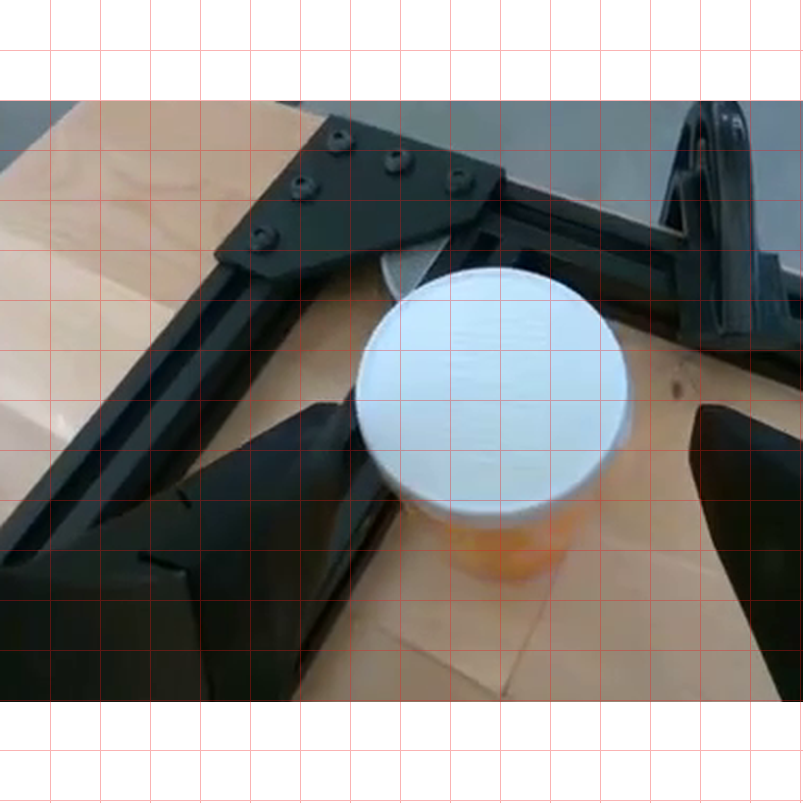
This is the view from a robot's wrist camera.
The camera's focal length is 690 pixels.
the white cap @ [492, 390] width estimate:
0.045 meters
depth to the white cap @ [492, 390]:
0.115 meters
